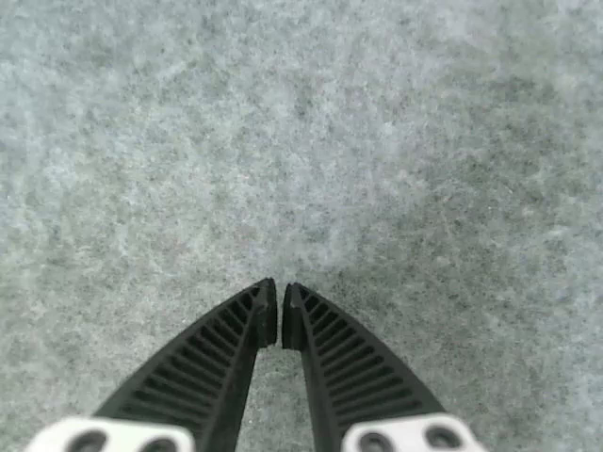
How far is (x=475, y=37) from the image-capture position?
5.55 inches

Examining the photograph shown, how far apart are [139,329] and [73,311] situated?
2.1cm

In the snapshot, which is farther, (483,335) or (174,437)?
(483,335)

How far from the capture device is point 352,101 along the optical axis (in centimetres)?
13.9

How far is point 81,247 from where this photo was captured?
0.439 ft

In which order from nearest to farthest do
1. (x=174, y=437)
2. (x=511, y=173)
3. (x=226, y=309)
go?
(x=174, y=437) → (x=226, y=309) → (x=511, y=173)

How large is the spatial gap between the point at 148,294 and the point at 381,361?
0.08m

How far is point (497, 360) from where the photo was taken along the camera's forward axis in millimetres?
132

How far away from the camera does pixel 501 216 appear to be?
0.449 feet

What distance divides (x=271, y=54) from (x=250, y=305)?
8.0cm

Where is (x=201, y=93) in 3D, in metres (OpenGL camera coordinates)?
(-0.031, 0.041, -0.138)

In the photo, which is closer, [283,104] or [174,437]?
[174,437]

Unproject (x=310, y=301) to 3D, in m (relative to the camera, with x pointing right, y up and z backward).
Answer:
(0.003, -0.021, -0.116)

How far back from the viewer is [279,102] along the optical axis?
138 mm

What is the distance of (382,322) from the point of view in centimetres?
13.2

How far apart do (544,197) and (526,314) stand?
0.124 feet

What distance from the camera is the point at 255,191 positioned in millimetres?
136

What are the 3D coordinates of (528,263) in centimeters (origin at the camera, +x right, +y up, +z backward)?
(7.3, -1.3, -13.6)

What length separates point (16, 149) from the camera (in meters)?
0.14

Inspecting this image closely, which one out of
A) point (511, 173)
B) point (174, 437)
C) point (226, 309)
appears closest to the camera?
point (174, 437)

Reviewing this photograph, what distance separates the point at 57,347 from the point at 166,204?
0.06 m
